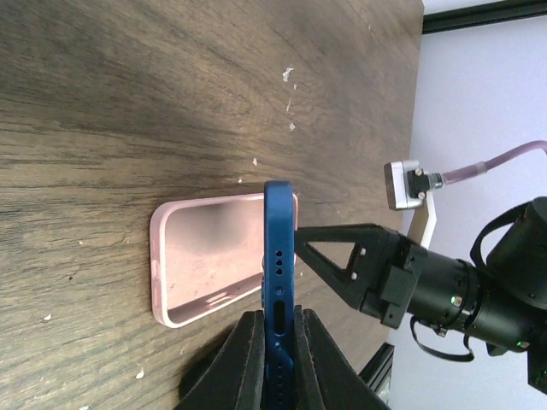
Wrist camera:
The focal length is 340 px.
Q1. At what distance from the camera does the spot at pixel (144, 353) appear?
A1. I'd say 197 millimeters.

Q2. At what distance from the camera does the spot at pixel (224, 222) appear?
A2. I'd say 245 millimeters.

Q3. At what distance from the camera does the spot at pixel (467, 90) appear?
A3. I'd say 698 millimeters.

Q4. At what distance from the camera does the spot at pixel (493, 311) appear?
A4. I'd say 253 millimeters.

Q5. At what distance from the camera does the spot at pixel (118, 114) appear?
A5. I'd say 169 millimeters.

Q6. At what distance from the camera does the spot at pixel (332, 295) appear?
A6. I'd say 436 millimeters.

